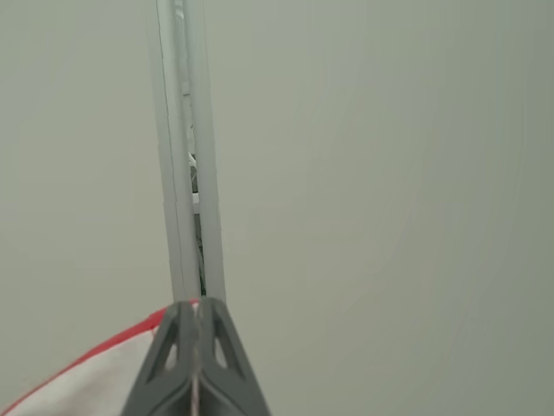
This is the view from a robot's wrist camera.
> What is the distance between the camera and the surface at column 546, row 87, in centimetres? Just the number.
49.1
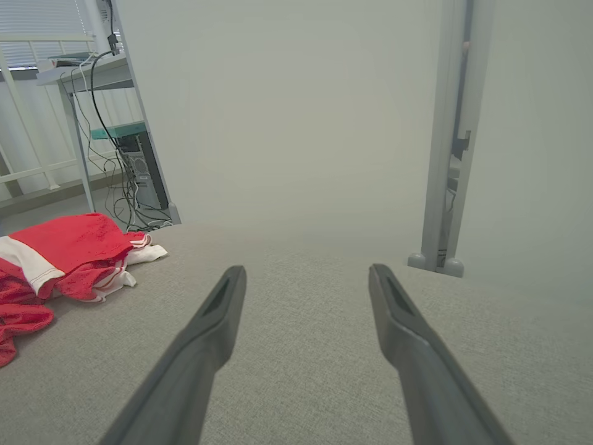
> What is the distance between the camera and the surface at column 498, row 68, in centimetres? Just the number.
48.7
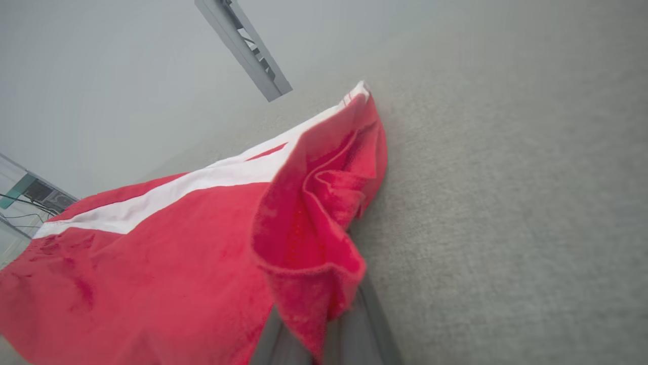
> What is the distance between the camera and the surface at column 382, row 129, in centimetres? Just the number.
15.4
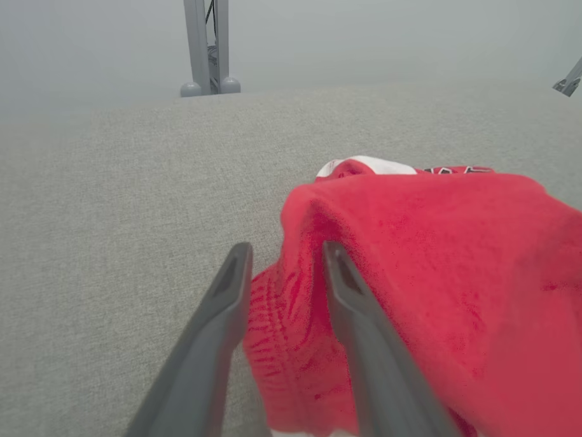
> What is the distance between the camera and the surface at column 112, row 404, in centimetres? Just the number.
14.2
